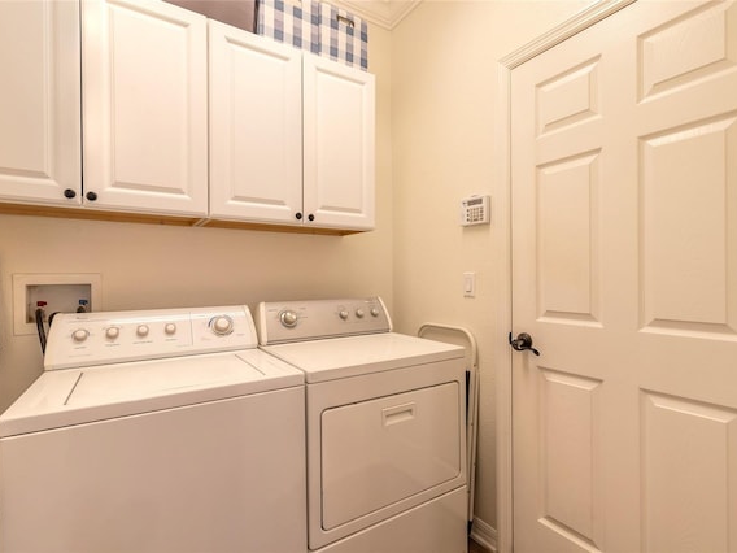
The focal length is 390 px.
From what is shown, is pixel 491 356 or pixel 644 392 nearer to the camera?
pixel 644 392

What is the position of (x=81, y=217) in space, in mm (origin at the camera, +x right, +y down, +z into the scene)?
(-1129, -232, 1544)

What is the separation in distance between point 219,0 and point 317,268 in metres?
1.24

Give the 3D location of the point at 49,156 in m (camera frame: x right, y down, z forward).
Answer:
(-1.00, -0.38, 1.23)

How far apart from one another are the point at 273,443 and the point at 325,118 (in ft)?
4.42

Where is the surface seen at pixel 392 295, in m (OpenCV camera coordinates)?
(0.15, 0.12, 2.42)

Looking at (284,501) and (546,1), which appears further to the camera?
(546,1)

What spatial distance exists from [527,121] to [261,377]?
1396 mm

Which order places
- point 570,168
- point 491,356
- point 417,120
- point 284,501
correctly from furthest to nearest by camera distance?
point 417,120, point 491,356, point 570,168, point 284,501

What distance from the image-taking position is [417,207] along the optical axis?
221 centimetres

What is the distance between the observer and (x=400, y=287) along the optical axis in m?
2.36

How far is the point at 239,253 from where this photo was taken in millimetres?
1920

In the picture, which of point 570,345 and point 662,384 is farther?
point 570,345

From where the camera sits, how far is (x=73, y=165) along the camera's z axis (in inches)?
49.7

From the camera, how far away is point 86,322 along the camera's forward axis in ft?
4.55

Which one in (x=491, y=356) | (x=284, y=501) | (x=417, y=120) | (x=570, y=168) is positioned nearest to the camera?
(x=284, y=501)

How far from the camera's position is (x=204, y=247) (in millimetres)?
1833

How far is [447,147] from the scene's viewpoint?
1990 mm

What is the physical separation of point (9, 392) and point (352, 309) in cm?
136

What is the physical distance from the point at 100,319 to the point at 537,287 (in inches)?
65.0

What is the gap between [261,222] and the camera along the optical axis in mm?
1640

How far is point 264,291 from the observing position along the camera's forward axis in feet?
6.52

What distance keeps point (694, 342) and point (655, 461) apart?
1.33ft
